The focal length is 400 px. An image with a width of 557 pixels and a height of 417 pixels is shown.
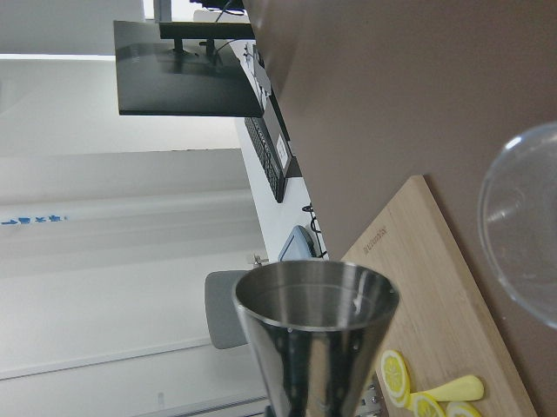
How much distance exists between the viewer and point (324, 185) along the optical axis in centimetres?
73.4

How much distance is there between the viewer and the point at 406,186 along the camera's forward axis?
1.575 feet

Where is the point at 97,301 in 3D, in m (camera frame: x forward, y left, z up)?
(2.486, 1.112, -0.555)

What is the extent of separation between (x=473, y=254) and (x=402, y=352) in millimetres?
178

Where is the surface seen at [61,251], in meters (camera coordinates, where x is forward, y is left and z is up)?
(2.587, 1.392, -0.260)

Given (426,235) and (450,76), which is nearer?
(450,76)

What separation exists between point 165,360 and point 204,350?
0.229 meters

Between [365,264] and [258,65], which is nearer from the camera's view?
[365,264]

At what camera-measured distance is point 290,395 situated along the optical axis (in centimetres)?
19.6

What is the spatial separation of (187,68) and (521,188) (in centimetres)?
99.8

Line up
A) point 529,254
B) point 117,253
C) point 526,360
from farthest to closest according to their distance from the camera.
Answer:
point 117,253 > point 526,360 > point 529,254

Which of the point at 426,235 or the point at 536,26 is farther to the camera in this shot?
the point at 426,235

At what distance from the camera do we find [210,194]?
2652mm

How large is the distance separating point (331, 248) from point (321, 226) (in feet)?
0.174

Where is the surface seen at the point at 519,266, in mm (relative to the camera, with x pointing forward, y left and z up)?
(146, -87, -20)

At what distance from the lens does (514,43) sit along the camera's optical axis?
0.344m

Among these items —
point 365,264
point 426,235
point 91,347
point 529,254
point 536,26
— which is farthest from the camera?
point 91,347

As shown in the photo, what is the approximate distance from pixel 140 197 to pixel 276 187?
60.44 inches

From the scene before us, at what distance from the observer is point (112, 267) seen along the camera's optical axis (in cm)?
262.2

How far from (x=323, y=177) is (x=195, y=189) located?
2.004 metres

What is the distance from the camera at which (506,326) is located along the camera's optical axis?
37.9cm

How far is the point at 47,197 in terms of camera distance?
7.698 ft

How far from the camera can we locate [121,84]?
91.7 centimetres
